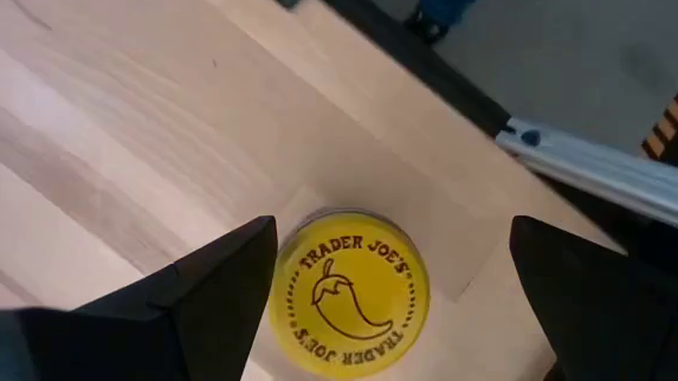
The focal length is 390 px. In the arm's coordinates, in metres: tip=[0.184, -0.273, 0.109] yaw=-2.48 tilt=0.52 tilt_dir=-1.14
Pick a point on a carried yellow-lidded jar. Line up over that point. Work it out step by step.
Carried yellow-lidded jar: pixel (349, 296)
Where the gripper would land: (389, 238)
Offset right in the image ≈ -0.011 m
Offset up in the image ≈ -0.016 m
Image right, in the arm's axes = (cos(yaw), sin(yaw)) = (cos(-2.48), sin(-2.48)) = (-0.789, -0.614)
Image up, in the arm's axes = (-sin(yaw), cos(yaw)) = (0.614, -0.789)
Move = offset right * image right + offset up * image up = -0.011 * (-0.789, -0.614) + (-0.016) * (0.614, -0.789) = (-0.001, 0.019) m
Goal = tip + move = (0.184, -0.273) + (-0.001, 0.019) = (0.183, -0.254) m
Length of the move = sqrt((-0.001)^2 + 0.019^2) = 0.019 m
Lined up before the move (within 0.02 m)? 0.019 < 0.02, so yes
